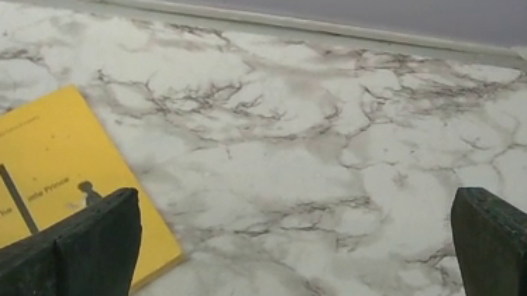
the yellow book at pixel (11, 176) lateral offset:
Left by 26 centimeters.
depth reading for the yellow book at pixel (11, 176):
48 centimeters.
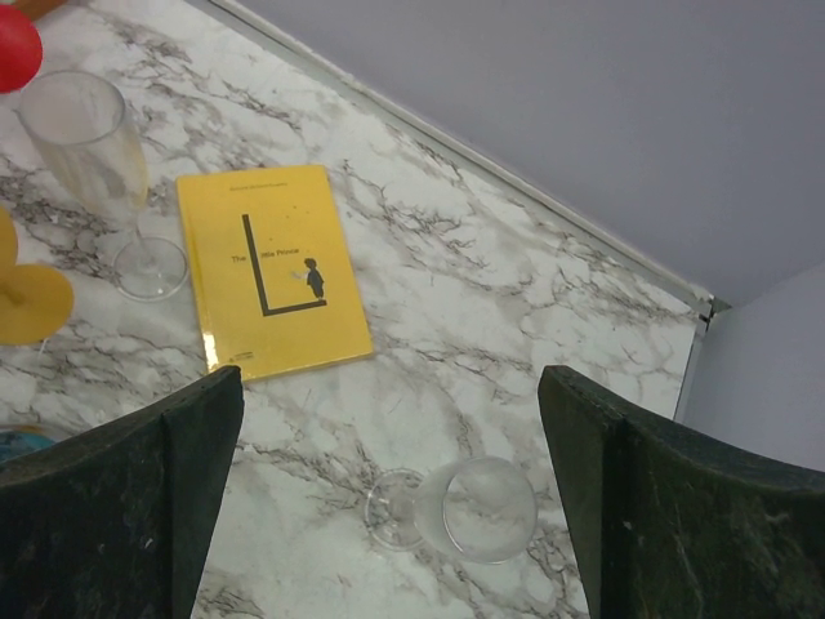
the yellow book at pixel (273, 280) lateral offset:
Left by 12 centimeters.
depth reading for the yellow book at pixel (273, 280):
48 centimeters.
